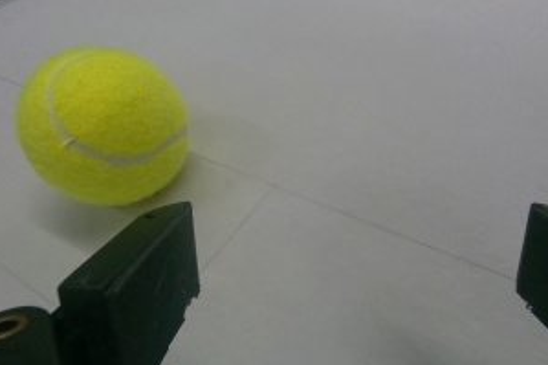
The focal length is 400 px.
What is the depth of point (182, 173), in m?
0.202
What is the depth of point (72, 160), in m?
0.149
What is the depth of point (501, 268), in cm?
15.0
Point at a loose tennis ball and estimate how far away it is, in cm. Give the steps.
Position in the image: (103, 125)
Edge pixels: (101, 48), (101, 204)
Size in the image = 204 - 48 = 156 px
Physical size: about 6.3 cm
Distance from the camera = focal length * physical size / size in the image = 400 * 6.3 / 156 = 16.2 cm
